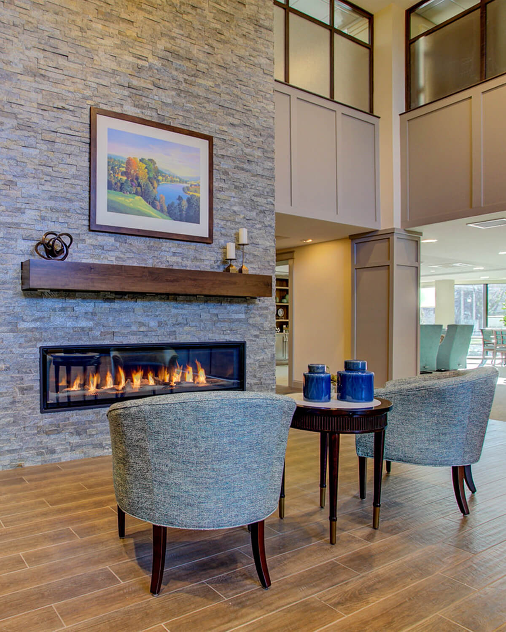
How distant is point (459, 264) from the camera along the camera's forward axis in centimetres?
1009

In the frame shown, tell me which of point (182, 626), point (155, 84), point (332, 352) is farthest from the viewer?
point (332, 352)

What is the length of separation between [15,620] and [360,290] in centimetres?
538

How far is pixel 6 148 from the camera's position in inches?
131

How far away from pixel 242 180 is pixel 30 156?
71.3 inches

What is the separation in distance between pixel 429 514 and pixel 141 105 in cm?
355

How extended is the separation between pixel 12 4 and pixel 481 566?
434cm

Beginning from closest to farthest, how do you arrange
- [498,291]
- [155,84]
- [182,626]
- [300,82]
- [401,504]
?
[182,626], [401,504], [155,84], [300,82], [498,291]

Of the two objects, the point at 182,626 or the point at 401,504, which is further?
the point at 401,504

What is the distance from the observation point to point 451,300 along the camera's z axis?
14273mm

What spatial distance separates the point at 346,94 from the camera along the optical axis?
588cm

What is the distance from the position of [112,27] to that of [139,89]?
47 centimetres

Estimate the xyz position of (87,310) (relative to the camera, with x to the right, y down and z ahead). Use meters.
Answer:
(-1.24, -0.04, 3.65)

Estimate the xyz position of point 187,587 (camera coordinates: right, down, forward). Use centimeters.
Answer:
(-25, 104, 186)

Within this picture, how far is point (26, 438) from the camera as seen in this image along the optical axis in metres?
3.41

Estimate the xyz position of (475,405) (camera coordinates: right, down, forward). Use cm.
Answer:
(118, 47, 256)

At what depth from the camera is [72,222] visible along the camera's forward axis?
3570mm

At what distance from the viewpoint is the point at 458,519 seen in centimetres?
249

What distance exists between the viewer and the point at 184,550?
2.18 meters

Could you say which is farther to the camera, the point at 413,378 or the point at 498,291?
the point at 498,291

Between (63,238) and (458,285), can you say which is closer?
(63,238)

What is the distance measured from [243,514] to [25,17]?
3611 millimetres

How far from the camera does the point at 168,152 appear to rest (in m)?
4.02
